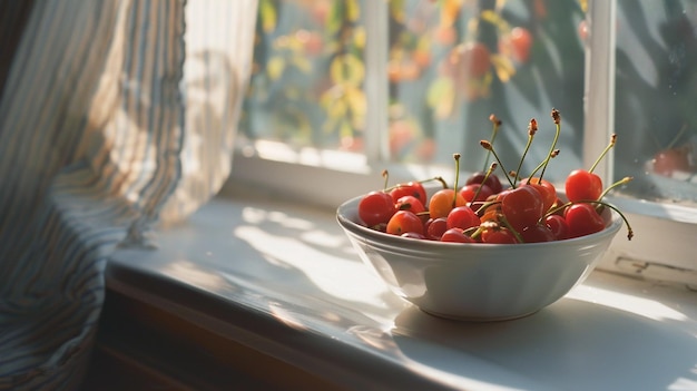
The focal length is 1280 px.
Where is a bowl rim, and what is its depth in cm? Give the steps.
Pixel: (437, 244)
Edge pixels: (336, 220), (610, 237)
Size in the image = sqrt((610 - 336)^2 + (237 - 220)^2) = 275 px
Physical size ≈ 16.6 cm
Distance from the camera = focal length * physical size / size in the image = 1280 * 16.6 / 275 = 77.3 cm
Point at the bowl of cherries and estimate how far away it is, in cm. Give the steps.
Pixel: (486, 237)
Edge pixels: (354, 246), (628, 224)
Size in the image = sqrt((628 - 354)^2 + (246 - 224)^2) = 275 px
Physical size ≈ 16.4 cm
Distance from the camera = focal length * physical size / size in the image = 1280 * 16.4 / 275 = 76.3 cm
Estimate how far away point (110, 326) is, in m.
1.001
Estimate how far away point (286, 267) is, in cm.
95.3
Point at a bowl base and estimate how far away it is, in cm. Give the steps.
Pixel: (478, 318)
Edge pixels: (419, 309), (539, 310)
Size in the image = sqrt((539 - 419)^2 + (310 - 309)^2) = 120 px
Physical size ≈ 7.4 cm
Distance from the camera = focal length * physical size / size in the image = 1280 * 7.4 / 120 = 78.9 cm
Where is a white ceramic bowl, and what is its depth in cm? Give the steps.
Pixel: (477, 269)
Edge pixels: (361, 257), (586, 275)
Size in the image = sqrt((586 - 361)^2 + (275 - 257)^2) = 226 px
Physical size ≈ 13.3 cm
Distance from the camera = focal length * physical size / size in the image = 1280 * 13.3 / 226 = 75.3 cm
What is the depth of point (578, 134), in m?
0.924
